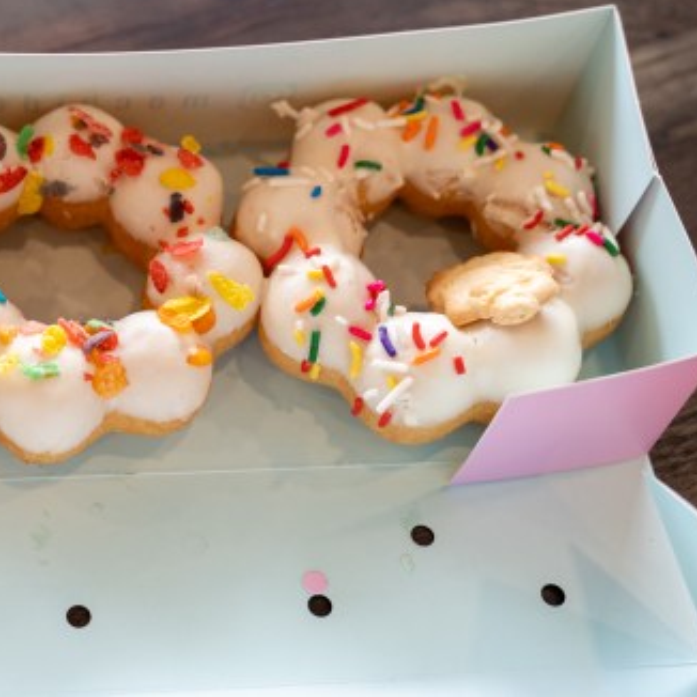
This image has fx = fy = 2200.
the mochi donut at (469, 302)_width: 88 millimeters
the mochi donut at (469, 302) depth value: 485 millimeters
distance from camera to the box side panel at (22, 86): 507 millimeters
